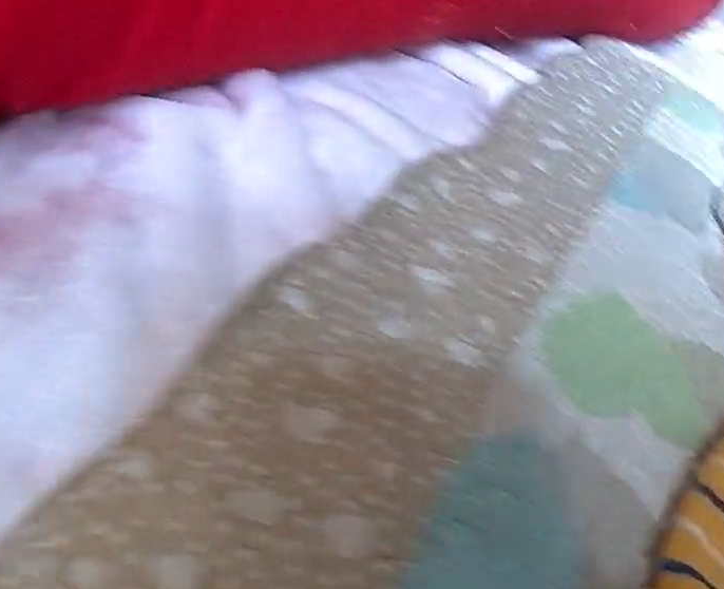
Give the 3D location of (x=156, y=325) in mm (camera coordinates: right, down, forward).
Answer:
(-73, 8, 223)

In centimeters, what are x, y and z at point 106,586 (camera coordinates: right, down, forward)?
(-7.1, 7.1, 15.0)

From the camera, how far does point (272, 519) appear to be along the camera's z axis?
0.173 m

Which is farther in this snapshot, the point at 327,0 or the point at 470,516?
the point at 327,0

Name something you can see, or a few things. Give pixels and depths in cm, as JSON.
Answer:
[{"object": "quilt", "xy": [308, 502], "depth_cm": 17.9}]

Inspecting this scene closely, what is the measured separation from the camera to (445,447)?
208mm

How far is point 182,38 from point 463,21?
23.8 cm

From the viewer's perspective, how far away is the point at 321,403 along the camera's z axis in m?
0.211

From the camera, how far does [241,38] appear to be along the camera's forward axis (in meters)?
0.341

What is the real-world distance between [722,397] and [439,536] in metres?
0.185

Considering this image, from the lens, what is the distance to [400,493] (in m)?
0.189

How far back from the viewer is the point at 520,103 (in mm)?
441

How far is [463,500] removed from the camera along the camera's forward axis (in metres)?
0.192

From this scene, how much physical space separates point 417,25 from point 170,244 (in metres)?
0.270

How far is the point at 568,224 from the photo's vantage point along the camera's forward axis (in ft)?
1.134

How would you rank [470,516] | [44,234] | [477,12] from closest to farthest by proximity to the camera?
[470,516] < [44,234] < [477,12]

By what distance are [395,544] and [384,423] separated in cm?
4.5

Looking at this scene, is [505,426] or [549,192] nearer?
[505,426]
